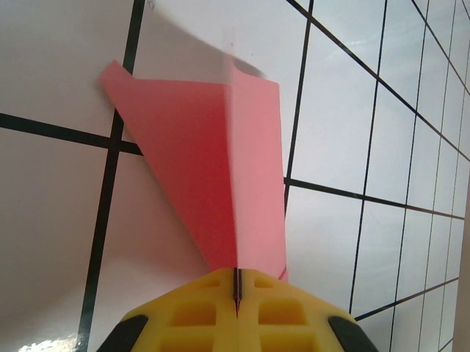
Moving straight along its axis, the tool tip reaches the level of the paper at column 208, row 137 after 5 centimetres.
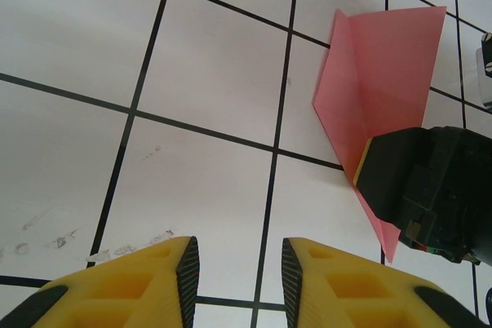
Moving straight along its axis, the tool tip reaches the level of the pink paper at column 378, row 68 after 19 centimetres.
